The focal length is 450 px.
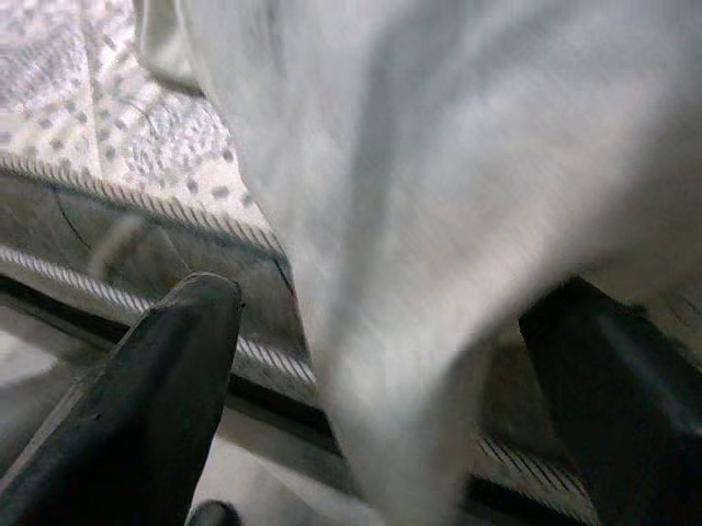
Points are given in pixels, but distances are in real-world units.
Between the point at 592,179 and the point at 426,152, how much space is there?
0.024 meters

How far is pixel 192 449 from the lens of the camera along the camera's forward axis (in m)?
0.074

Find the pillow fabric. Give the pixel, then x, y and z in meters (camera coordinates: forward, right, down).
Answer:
(417, 219), at (0.075, 0.011, -0.007)

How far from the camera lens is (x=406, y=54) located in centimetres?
7.0

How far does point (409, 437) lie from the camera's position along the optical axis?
0.081 metres

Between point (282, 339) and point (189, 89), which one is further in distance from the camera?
point (189, 89)

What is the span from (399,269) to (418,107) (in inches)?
1.07

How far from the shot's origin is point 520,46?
0.062 meters

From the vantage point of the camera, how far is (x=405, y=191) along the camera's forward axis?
0.247 feet

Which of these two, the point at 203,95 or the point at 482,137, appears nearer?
the point at 482,137

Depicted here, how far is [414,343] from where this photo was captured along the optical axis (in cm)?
7.7

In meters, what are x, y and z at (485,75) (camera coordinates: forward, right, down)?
(0.065, 0.019, -0.027)

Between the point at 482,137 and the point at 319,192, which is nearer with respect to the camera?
the point at 482,137

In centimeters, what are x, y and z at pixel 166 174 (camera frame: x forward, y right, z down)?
(22.3, -9.3, -4.2)

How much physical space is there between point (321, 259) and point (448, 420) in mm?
40

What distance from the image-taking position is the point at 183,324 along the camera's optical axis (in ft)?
0.236

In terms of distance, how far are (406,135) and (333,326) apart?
42mm

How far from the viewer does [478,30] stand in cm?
6.5
